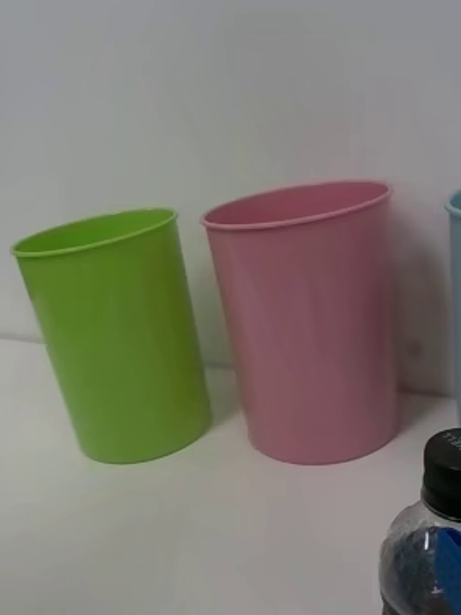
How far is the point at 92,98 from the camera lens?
73.1 centimetres

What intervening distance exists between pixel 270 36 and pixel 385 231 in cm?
22.3

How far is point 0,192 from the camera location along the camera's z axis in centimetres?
88.2

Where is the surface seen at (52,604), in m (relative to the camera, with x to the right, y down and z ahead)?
(-0.130, 0.217, 0.419)

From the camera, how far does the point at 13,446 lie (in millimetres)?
666

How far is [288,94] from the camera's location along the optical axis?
1.970 ft

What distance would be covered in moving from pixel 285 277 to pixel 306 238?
0.114 ft

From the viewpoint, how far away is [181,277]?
59.5 cm

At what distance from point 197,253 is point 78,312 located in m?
0.221

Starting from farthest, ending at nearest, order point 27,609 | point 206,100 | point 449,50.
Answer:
point 206,100, point 449,50, point 27,609

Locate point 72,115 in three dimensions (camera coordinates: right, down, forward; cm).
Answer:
(-19.1, -22.9, 75.8)

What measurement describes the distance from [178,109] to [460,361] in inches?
15.85

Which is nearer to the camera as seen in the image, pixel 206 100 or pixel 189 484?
pixel 189 484

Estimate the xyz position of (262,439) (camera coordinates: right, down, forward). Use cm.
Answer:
(3.0, 12.4, 56.4)

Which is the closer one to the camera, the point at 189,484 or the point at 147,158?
the point at 189,484

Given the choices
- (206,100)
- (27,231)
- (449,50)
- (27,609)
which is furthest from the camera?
(27,231)

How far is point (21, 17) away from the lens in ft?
2.445

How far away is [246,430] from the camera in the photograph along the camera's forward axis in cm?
62.1

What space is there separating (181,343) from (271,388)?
0.358 ft

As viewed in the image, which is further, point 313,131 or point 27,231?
point 27,231

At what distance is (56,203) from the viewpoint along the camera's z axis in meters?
0.827

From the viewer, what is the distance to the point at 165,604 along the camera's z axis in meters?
0.405

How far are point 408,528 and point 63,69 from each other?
0.673m
